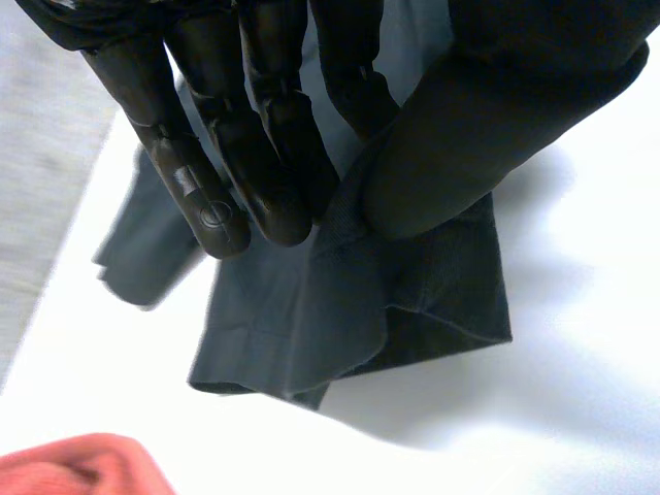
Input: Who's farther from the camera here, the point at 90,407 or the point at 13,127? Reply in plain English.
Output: As for the point at 90,407 and the point at 13,127, the farther away is the point at 13,127.
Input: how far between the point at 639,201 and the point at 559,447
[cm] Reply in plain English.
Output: A straight line from the point at 639,201 to the point at 559,447 would be 14.9 cm long.
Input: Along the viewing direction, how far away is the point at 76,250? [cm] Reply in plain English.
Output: From the viewpoint of this photo, the point at 76,250 is 63.8 cm away.
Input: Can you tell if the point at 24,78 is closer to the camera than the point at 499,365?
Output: no
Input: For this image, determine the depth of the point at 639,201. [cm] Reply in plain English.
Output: The point at 639,201 lies at roughly 23.8 cm from the camera.
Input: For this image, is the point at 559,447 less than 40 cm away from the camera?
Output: yes
